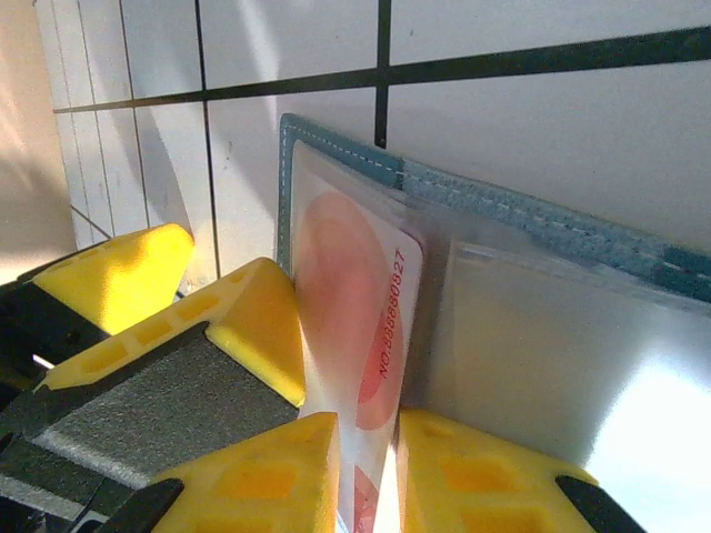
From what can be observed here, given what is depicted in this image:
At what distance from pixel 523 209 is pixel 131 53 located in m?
0.234

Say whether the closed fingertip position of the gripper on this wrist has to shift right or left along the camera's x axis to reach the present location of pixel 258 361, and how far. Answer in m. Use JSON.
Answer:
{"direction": "left", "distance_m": 0.025}

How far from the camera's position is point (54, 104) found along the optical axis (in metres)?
0.446

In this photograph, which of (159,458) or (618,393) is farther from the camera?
(159,458)

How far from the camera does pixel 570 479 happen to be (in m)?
0.062

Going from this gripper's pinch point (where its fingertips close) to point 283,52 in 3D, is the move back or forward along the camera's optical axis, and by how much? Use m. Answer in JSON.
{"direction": "forward", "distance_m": 0.030}

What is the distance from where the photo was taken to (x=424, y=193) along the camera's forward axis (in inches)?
3.64

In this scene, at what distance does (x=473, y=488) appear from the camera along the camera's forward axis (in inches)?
2.74

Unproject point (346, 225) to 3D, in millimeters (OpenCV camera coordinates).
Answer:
(-2, -10, 96)

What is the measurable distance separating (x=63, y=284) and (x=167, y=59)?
10.6 centimetres

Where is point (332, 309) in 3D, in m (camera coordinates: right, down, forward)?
(-0.005, 0.009, 0.104)

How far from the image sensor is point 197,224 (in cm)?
20.0

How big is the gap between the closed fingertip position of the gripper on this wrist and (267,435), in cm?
2.4

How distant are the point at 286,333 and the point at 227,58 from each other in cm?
9.8

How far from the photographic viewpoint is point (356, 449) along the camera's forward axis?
0.342 feet

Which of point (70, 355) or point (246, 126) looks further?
point (70, 355)

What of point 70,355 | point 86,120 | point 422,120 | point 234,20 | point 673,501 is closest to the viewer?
point 673,501

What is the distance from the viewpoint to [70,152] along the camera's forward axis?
0.431m

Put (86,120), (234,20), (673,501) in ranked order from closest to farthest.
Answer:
(673,501) < (234,20) < (86,120)

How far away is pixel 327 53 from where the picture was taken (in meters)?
0.109

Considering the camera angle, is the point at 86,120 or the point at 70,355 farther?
the point at 86,120

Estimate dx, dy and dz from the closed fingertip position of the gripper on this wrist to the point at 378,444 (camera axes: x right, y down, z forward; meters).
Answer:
(0.003, 0.003, 0.002)

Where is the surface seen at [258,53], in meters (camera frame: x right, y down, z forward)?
(-0.030, -0.067, 0.134)

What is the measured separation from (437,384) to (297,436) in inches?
1.21

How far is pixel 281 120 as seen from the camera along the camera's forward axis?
130 mm

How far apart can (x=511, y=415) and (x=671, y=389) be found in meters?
0.026
